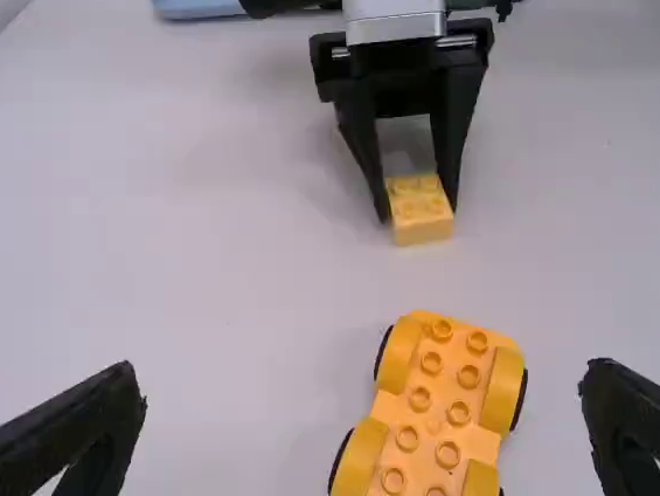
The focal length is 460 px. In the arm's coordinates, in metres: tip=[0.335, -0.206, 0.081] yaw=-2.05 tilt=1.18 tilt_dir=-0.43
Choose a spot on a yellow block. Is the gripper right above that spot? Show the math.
Yellow block: at (418, 202)
Spot straight below the gripper: (397, 482)
Error right in the image ~ 0.020 m
Error up in the image ~ 0.140 m
Image right, in the arm's axes = (cos(yaw), sin(yaw)) = (cos(-2.05), sin(-2.05)) = (-0.461, -0.887)
Image up, in the arm's axes = (-sin(yaw), cos(yaw)) = (0.887, -0.461)
Move = error right * image right + error up * image up = 0.020 * (-0.461, -0.887) + 0.140 * (0.887, -0.461) = (0.115, -0.082) m
Target = tip + move = (0.335, -0.206) + (0.115, -0.082) = (0.450, -0.288) m
Distance to move = sqrt(0.115**2 + (-0.082)**2) = 0.141 m
Lined up (within 0.02 m)? 0.141 >= 0.02, so no
